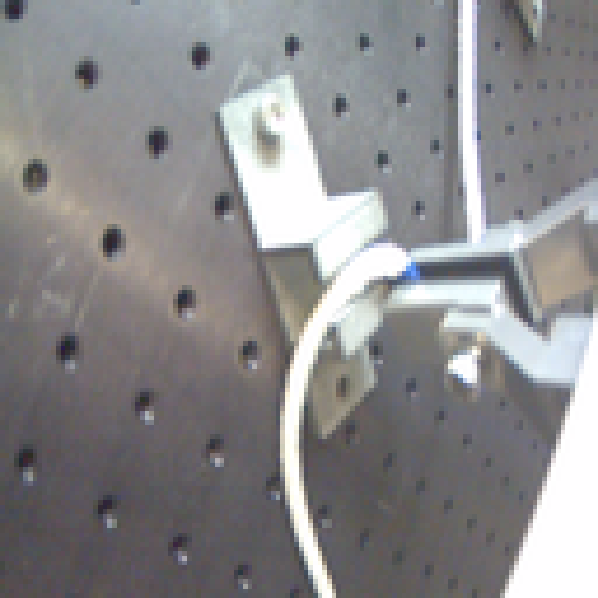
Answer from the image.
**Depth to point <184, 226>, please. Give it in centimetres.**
14 centimetres.

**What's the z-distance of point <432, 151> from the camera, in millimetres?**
201 millimetres.

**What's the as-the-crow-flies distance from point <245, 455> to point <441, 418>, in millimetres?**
102 millimetres.

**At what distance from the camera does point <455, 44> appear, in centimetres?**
21 centimetres.

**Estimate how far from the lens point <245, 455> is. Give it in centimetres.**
15 centimetres.

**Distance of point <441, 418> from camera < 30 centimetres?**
Yep.

